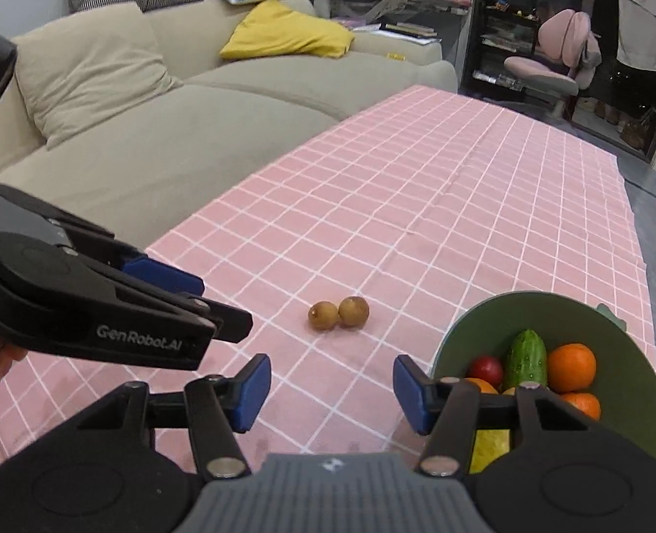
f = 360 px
Operator: What's the distance from my viewpoint to the bowl seen at <630, 341>? A rough figure will do.
Robot: It's about 20 centimeters away.
Operator: Tell me which of the spot at <340, 20> and the spot at <306, 384> is more distant from the lens.
Robot: The spot at <340, 20>, by depth.
Operator: By what amount is the spot at <591, 47> deeper than the spot at <171, 290>? A rough figure will do.
Robot: 114 centimeters behind.
Operator: What distance separates the spot at <188, 142> from the camera? A rough figure will do.
Robot: The depth is 60 centimeters.
Operator: Compute the depth of the spot at <588, 484> in camera coordinates. A rough figure will do.
Robot: 4 centimeters, roughly.
Operator: I'd like the distance from the camera to the spot at <527, 439>. A rough figure will do.
Robot: The depth is 6 centimeters.
Operator: Give me the direct distance from the bowl seen at <630, 341> to the spot at <306, 384>. A rough figure will do.
Robot: They're about 26 centimeters apart.
